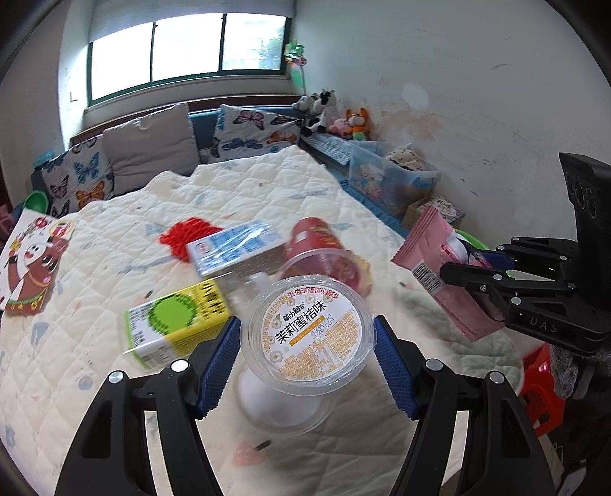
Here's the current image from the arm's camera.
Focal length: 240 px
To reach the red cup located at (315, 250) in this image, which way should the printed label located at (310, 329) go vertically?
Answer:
up
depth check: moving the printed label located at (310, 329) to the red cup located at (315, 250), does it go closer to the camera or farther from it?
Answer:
farther
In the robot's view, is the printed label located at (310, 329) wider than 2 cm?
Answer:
yes
